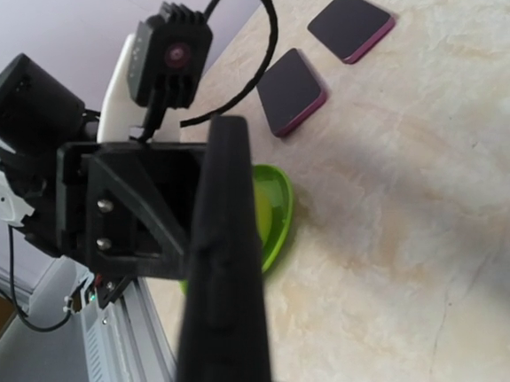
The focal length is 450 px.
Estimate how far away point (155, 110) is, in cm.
23.6
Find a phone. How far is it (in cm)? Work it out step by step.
Pixel: (351, 25)
Endpoints: (328, 48), (372, 4)
Span in the image = √((372 − 328)² + (48 − 4)²) = 62 px
True span ≈ 7.0 cm
Distance = focal length × true span ÷ span in the image = 450 × 7.0 ÷ 62 = 50.8 cm
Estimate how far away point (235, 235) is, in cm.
7.5
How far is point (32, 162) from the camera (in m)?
0.30
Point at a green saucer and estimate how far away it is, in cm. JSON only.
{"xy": [272, 182], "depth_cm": 42.9}
